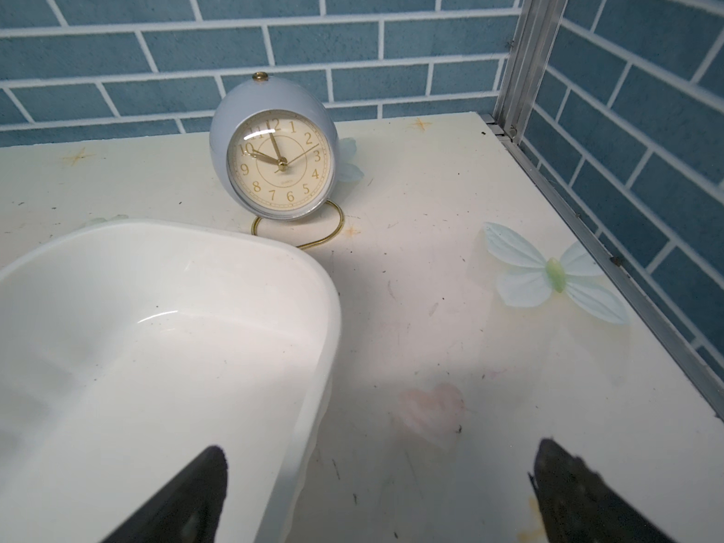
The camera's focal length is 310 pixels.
Along the tool axis, the white tray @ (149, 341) sits beyond the tool tip by 0.097 meters.
Compared with the fingertips, the white tray sits off to the side by 0.138 meters left.
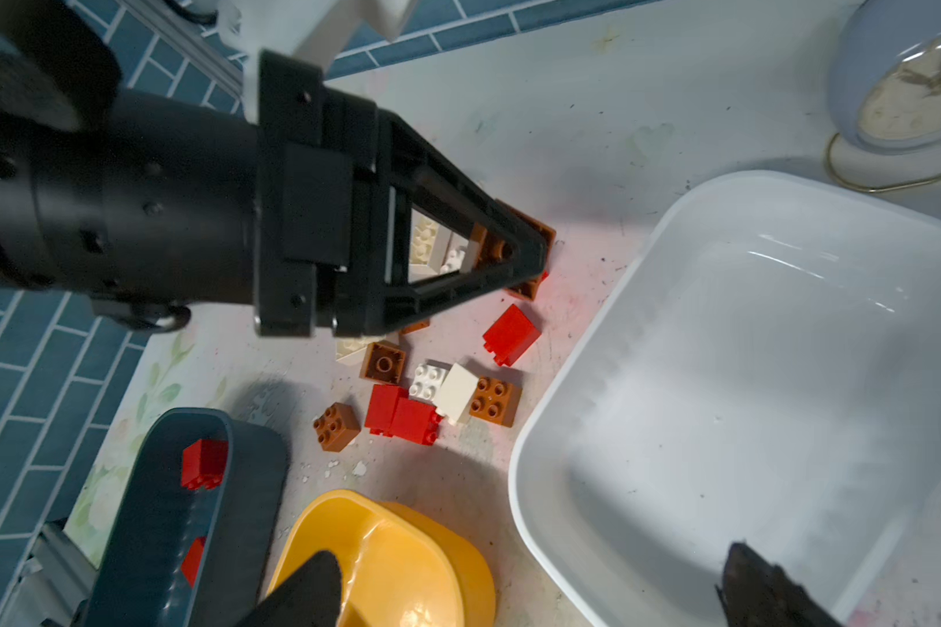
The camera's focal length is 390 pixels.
Along the tool axis, the yellow tray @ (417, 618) sits beyond the tool tip by 0.118 meters.
Compared with the fingertips, the yellow tray sits off to the side by 0.080 meters left.
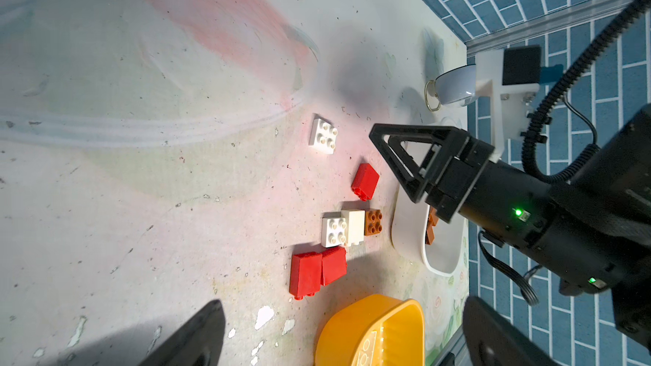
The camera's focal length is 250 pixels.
Along the tool axis, the white lego @ (324, 134) sits beyond the tool tip by 0.226 meters.
Compared with the fingertips, the white lego @ (324, 134) sits off to the side by 0.020 meters left.
